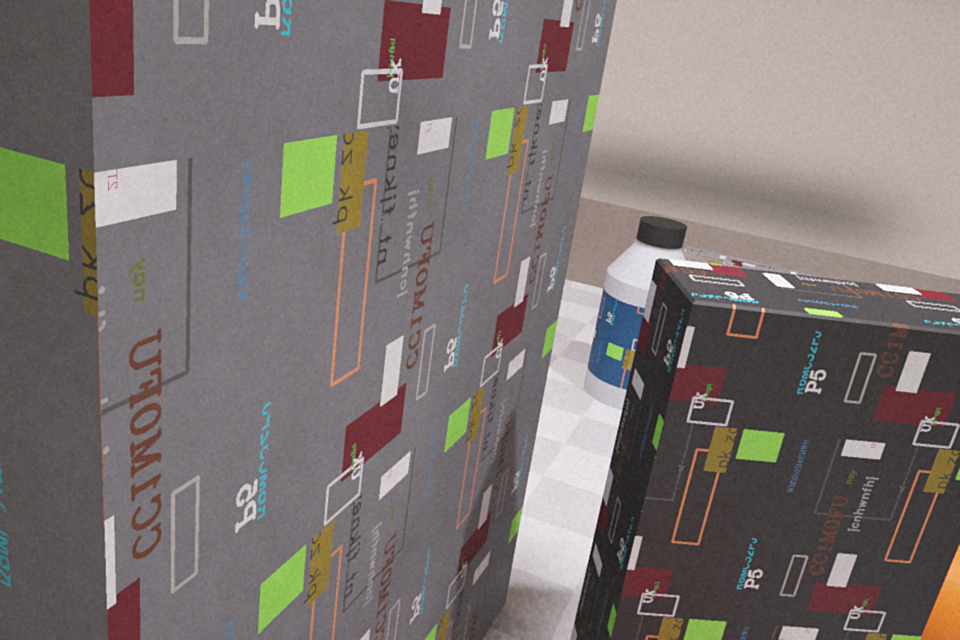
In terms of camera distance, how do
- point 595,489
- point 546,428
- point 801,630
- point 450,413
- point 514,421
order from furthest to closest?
point 546,428
point 595,489
point 514,421
point 801,630
point 450,413

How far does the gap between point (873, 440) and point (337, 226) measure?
0.16 m

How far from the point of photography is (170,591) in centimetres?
12.7

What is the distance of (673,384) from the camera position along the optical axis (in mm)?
212

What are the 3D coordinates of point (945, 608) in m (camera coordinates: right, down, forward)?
(0.174, 0.108, 0.310)

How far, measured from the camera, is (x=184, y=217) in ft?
0.35

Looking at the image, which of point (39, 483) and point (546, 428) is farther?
point (546, 428)

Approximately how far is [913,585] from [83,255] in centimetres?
24.0

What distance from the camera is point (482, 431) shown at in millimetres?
256

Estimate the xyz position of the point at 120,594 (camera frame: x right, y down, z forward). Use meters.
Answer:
(-0.051, 0.039, 0.116)

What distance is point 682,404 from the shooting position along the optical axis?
21.4 centimetres

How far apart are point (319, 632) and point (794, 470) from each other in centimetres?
13.0

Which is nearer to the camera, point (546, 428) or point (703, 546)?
point (703, 546)

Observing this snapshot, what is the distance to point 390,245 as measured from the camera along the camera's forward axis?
0.540ft

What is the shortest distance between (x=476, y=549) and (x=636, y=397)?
0.09 meters

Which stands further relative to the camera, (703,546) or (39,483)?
(703,546)

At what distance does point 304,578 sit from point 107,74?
0.366 ft

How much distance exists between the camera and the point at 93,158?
9.2 cm

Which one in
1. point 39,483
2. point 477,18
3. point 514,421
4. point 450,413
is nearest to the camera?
point 39,483

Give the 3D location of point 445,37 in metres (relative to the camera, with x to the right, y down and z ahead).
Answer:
(-0.007, -0.056, 0.163)

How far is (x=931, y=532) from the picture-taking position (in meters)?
0.23

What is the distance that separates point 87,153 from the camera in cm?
9.2

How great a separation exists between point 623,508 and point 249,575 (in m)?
0.13
